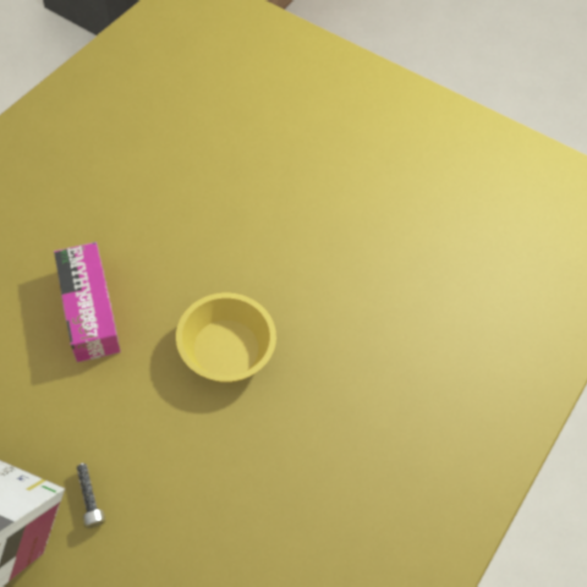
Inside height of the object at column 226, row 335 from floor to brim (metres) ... 0.021
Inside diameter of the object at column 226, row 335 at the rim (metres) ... 0.068
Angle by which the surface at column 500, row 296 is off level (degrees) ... 0
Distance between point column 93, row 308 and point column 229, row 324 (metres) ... 0.109
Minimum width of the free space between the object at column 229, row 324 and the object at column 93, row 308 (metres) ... 0.045
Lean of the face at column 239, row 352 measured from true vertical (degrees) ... 90
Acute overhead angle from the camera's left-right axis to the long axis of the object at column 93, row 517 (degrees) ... 69
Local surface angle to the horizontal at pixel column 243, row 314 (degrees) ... 66
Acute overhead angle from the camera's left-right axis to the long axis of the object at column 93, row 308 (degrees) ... 73
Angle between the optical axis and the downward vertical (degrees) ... 32
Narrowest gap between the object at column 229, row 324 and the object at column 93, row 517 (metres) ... 0.103
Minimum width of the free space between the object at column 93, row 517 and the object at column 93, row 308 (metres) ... 0.087
